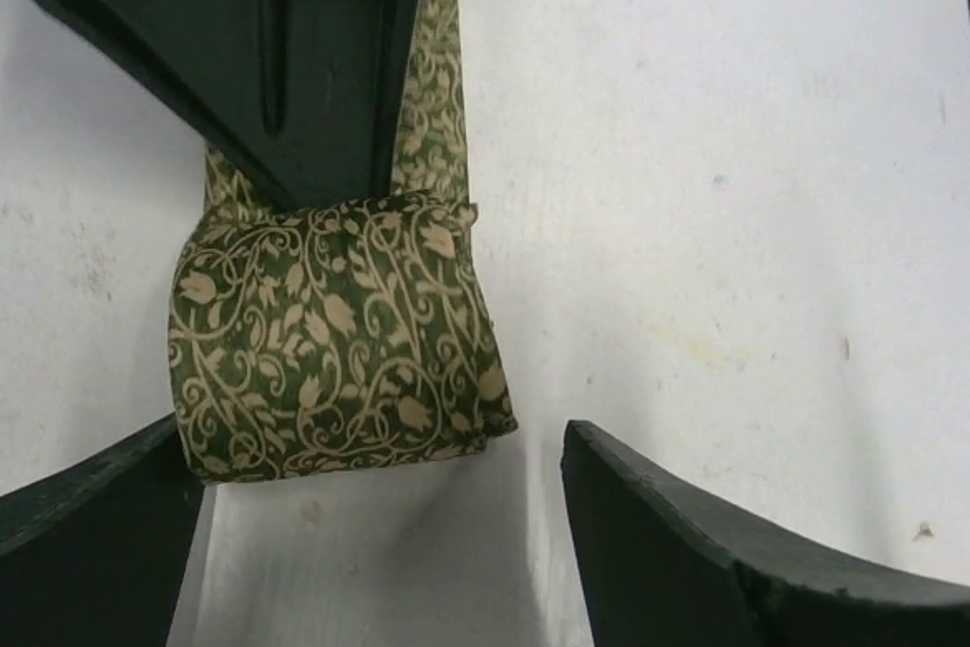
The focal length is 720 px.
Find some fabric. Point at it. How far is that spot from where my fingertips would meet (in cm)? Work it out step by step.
Where the fingertips would meet: at (380, 432), depth ≈ 14.9 cm
Fabric: at (334, 345), depth ≈ 12.2 cm
Forward = object depth - fingertip depth = 12.2 - 14.9 = -2.7 cm
Right of the fingertips ≈ -0.7 cm
Down from the fingertips ≈ -1.8 cm
Straight-line distance = √(forward² + right² + down²) = √((-2.7)² + (-0.7)² + (-1.8)²) = 3.3 cm
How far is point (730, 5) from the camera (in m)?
0.224
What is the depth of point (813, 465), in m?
0.183
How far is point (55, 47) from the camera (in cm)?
18.1
